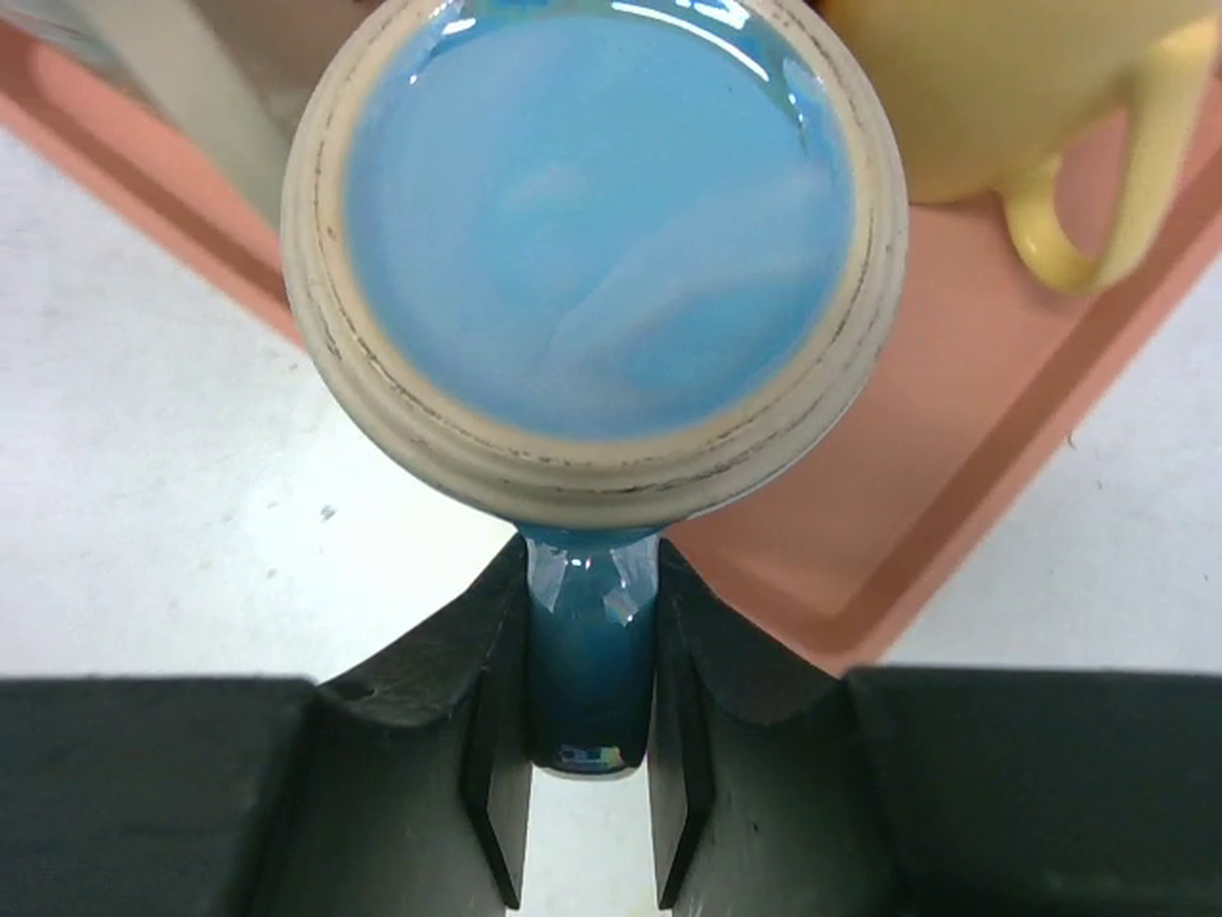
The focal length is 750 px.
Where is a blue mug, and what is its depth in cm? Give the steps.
Pixel: (589, 230)
Edges: (329, 387), (862, 387)
Size in pixels = 862 − 329 = 533 px
Real size ≈ 7.1 cm
Depth = focal length × real size ÷ size in pixels = 750 × 7.1 ÷ 533 = 10.0 cm
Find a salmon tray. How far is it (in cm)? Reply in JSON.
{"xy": [995, 442], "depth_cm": 23.2}
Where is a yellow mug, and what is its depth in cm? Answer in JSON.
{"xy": [1011, 113], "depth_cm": 16.4}
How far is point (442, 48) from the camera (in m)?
0.103
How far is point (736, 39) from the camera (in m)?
0.103
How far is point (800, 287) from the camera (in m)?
0.100
